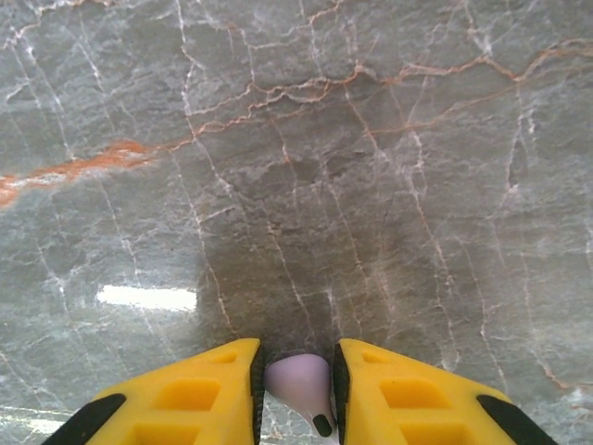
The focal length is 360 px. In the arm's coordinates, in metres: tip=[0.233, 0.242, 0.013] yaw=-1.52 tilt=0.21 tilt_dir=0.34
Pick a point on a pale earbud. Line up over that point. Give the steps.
Pale earbud: at (297, 379)
Spot straight below the gripper: (301, 355)
Offset right in the picture ≈ 0.000 m
Offset up in the picture ≈ -0.002 m
Picture right, in the arm's axes = (cos(yaw), sin(yaw)) = (cos(-1.52), sin(-1.52)) = (0.051, -0.999)
Picture up, in the arm's axes = (-sin(yaw), cos(yaw)) = (0.999, 0.051)
Move = offset right × picture right + offset up × picture up = 0.000 × (0.051, -0.999) + (-0.002) × (0.999, 0.051) = (-0.002, 0.000) m
New position = tip + move = (0.233, 0.242) + (-0.002, 0.000) = (0.231, 0.242) m
Distance to move = √((-0.002)² + 0.000²) = 0.002 m
Lined up already (within 0.02 m)? 0.002 < 0.02, so yes
